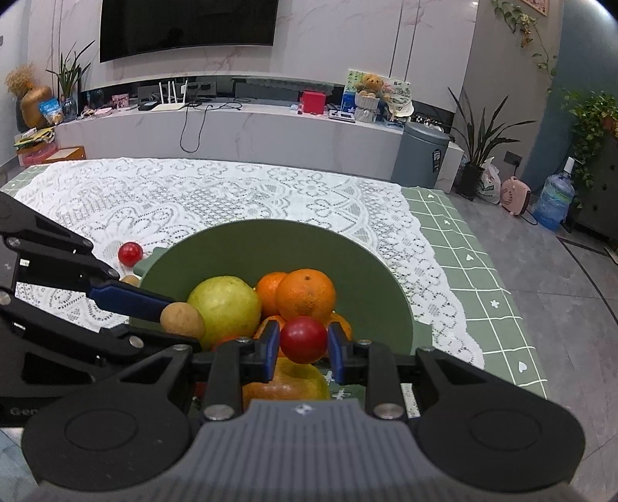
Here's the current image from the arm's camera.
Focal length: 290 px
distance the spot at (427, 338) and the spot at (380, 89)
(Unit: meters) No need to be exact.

Looks like 1.70 meters.

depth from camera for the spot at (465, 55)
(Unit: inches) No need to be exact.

It's 50 inches away.

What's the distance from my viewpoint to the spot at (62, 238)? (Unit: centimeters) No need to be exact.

It's 12 centimeters away.

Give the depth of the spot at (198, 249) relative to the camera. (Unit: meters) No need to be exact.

Looks like 0.24 meters.

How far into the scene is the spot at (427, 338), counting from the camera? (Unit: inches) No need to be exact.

Roughly 7 inches.

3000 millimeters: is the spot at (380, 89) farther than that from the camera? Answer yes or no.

no

